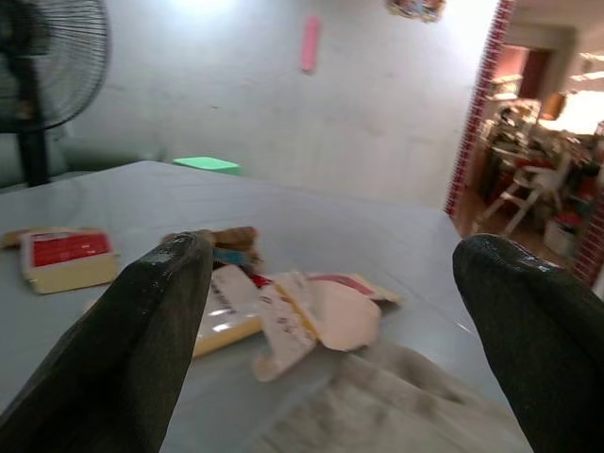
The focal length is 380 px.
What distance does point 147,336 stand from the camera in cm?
6.3

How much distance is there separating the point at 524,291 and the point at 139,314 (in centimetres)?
7.0

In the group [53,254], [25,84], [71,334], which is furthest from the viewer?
[25,84]

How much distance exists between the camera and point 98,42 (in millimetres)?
825

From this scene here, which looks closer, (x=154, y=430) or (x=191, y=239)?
(x=154, y=430)

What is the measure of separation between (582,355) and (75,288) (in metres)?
0.412

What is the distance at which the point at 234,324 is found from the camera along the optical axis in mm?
325

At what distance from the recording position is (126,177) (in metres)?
0.814

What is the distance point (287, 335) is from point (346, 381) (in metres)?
0.056

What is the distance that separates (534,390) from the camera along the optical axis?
0.072m

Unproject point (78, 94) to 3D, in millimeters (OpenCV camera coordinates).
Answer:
(-508, -292, 867)

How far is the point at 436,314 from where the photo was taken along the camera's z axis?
1.344 feet

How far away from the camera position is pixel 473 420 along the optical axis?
266 millimetres

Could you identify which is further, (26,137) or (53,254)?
(26,137)

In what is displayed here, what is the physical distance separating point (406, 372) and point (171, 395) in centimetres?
27.2

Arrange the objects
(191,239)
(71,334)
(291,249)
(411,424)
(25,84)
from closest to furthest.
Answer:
(71,334), (191,239), (411,424), (291,249), (25,84)

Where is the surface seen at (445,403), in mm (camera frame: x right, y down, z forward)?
(105, 132, 279)

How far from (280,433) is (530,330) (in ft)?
0.679

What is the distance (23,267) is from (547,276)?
0.461 metres

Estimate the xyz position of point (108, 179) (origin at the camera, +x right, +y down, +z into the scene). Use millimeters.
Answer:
(-402, -90, 792)

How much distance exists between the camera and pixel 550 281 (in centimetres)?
7.0

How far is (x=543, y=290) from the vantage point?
0.227 feet

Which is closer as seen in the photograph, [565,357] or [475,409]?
[565,357]
